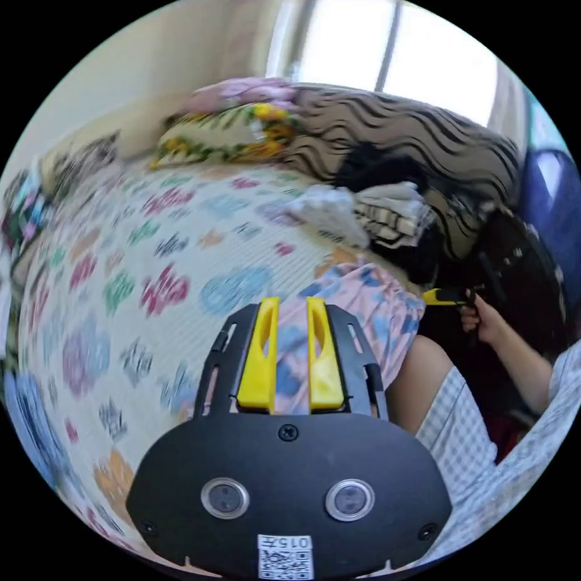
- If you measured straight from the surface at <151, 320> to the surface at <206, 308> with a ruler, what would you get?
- Approx. 12.5 cm.
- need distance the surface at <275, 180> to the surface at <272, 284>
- Approx. 62.2 cm.
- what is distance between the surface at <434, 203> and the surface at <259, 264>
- Approx. 76.3 cm.
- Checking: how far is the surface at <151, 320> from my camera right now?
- Approx. 29.0 cm.
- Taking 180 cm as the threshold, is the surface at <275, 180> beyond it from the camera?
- Nope.
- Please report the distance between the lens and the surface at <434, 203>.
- Approx. 54.2 cm.
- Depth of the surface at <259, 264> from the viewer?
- Approx. 41.2 cm.
